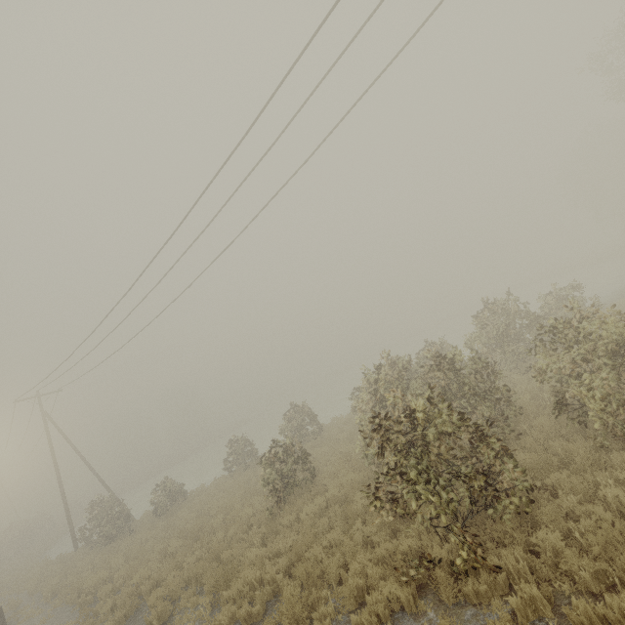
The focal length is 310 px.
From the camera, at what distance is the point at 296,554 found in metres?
8.44

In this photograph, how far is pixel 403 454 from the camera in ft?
22.7

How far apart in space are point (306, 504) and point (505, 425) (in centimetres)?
700

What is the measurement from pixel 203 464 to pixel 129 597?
101 feet

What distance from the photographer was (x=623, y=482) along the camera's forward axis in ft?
19.9

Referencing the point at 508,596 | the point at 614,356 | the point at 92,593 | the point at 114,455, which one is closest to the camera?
the point at 508,596

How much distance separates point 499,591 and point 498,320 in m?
12.3

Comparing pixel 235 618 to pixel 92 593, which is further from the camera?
pixel 92 593

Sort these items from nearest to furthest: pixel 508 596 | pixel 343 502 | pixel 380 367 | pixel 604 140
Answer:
pixel 508 596
pixel 343 502
pixel 380 367
pixel 604 140

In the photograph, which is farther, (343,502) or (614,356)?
(343,502)

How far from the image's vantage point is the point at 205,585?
29.8ft

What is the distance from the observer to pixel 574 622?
158 inches

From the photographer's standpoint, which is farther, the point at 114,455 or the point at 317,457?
the point at 114,455

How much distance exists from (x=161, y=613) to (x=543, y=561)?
986 cm

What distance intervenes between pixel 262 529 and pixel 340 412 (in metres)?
17.7

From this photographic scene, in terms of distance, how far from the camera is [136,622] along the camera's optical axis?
372 inches

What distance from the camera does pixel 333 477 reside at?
12.6m

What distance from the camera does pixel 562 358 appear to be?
7336mm
